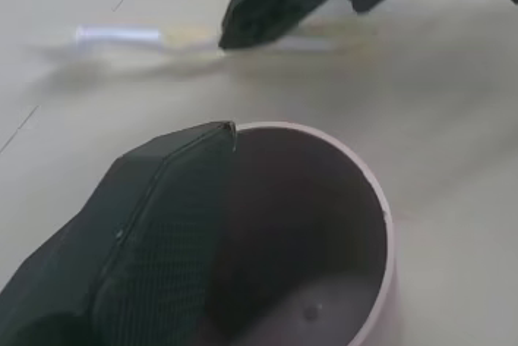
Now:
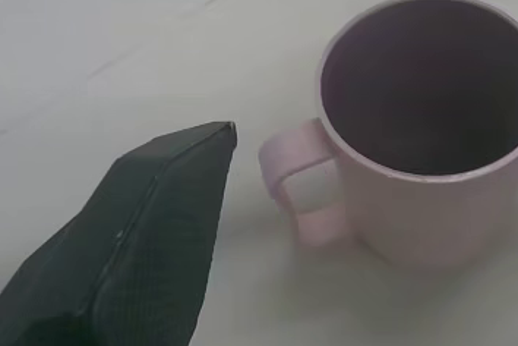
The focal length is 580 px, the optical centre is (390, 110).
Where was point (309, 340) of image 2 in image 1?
out of view
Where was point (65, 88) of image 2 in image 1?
out of view
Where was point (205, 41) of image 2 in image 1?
out of view
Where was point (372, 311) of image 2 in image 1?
out of view
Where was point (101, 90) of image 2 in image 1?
out of view
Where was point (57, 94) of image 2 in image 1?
out of view
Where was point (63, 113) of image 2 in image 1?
out of view
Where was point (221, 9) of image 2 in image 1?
out of view
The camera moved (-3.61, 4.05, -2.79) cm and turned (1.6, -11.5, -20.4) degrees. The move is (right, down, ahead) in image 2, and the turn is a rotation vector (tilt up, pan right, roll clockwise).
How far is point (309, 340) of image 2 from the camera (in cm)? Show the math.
Same point in image 1: out of view, so can't triangulate
Estimated depth ≈ 24.7 cm
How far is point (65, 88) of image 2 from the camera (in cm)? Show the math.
Same point in image 1: out of view, so can't triangulate
Estimated depth ≈ 34.2 cm
